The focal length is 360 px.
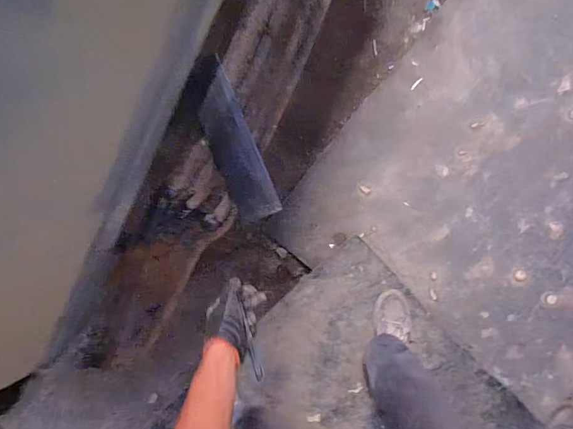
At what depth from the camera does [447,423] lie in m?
1.077

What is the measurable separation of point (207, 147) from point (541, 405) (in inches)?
46.89

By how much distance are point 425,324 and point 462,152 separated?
55.5cm

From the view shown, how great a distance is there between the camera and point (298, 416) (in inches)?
45.02

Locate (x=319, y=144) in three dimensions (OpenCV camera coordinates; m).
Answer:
(0.106, -0.226, 1.180)

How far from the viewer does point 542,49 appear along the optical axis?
1111mm

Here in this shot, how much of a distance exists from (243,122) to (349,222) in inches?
22.34

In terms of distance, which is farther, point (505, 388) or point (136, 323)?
point (505, 388)

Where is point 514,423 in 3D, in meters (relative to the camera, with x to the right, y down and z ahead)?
(0.659, 0.605, 1.067)

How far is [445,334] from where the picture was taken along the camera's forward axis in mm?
1148

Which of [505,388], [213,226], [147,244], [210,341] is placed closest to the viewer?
[210,341]

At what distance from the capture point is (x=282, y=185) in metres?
1.176

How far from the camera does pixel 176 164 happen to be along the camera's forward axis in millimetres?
727

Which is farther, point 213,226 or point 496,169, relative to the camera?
point 496,169

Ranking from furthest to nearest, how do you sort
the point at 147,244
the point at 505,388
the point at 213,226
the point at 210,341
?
1. the point at 505,388
2. the point at 213,226
3. the point at 147,244
4. the point at 210,341

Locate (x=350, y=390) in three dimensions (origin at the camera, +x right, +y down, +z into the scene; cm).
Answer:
(20.2, 55.7, 115.8)

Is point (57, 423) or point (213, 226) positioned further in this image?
point (57, 423)

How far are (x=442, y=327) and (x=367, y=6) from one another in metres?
1.045

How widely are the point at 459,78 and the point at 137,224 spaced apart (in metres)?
1.040

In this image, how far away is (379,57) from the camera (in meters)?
1.161

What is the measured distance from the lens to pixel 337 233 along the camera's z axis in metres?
1.191

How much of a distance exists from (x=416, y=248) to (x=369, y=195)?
0.224m

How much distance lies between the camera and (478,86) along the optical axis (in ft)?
3.750
